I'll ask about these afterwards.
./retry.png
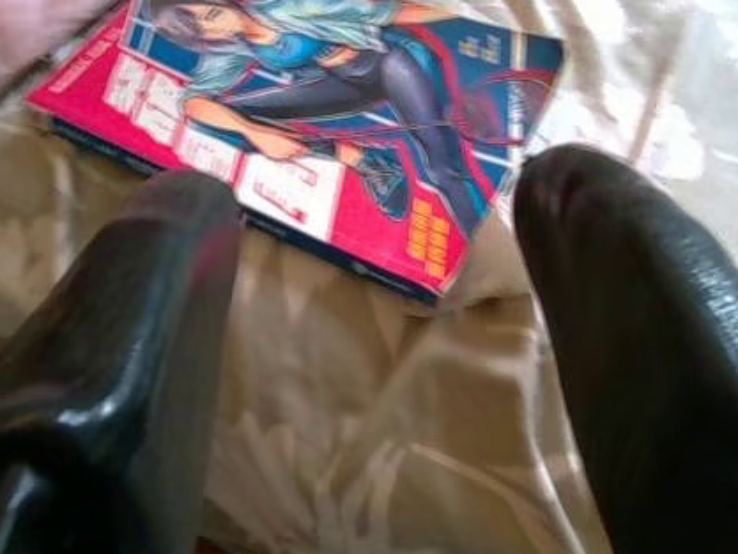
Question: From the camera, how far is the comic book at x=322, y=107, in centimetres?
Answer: 33.2

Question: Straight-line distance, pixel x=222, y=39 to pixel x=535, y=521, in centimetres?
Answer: 26.5

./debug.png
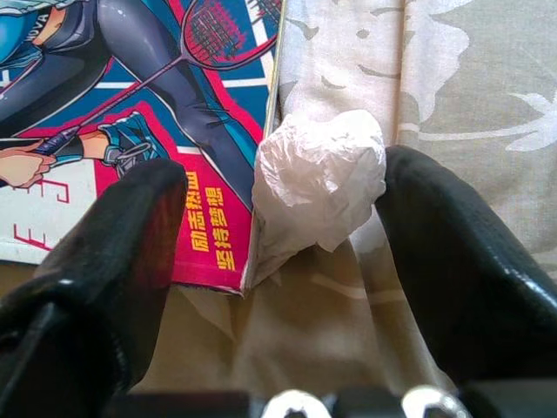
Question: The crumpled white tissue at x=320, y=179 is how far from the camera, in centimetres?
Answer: 8.6

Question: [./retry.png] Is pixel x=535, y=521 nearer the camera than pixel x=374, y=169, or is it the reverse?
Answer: pixel x=535, y=521

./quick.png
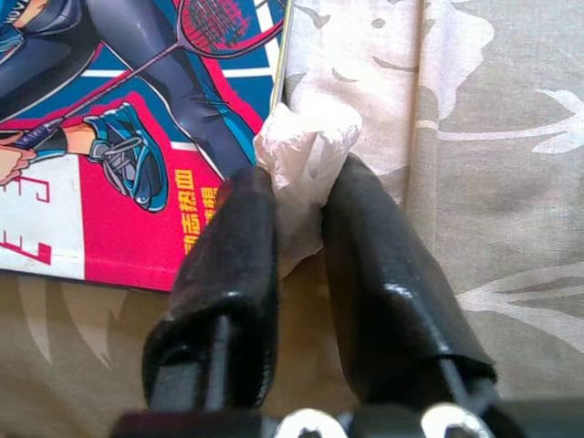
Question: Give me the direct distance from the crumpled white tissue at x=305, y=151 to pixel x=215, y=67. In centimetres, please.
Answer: 4.9

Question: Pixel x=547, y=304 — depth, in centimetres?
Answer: 10.6

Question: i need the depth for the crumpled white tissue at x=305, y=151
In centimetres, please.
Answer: 10.1

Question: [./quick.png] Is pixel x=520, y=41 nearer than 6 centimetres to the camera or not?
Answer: no

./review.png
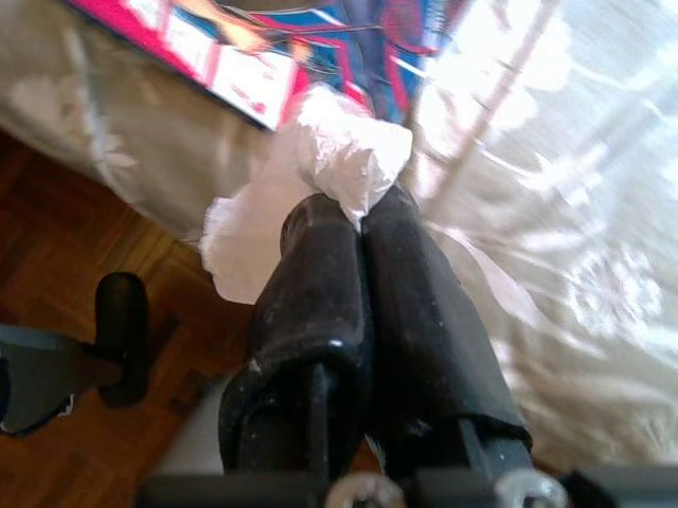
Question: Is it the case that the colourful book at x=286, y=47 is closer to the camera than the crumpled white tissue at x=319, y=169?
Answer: no

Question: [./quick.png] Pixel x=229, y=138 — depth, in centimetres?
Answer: 11.5

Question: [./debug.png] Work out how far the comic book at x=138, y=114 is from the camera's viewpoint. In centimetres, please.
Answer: 13.2

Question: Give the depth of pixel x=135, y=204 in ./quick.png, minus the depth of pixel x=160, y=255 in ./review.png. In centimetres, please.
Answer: -57.3

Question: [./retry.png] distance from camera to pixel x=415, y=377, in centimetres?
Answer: 28.3

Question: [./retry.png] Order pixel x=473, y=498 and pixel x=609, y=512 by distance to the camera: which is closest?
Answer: pixel x=609, y=512

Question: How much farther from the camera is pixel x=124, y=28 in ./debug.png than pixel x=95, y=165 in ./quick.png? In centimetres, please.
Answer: 2.1

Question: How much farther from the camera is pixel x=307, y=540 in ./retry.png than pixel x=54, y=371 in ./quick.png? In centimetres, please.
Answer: 20.2

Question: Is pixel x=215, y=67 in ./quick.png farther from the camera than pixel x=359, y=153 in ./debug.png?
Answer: yes

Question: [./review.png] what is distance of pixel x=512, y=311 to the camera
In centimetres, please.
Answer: 30.3

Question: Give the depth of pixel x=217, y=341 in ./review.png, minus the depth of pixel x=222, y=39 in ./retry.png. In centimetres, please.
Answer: 33.5

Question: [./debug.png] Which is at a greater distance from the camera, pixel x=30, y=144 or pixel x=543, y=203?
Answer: pixel x=30, y=144

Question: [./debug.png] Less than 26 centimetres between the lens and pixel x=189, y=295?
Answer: yes

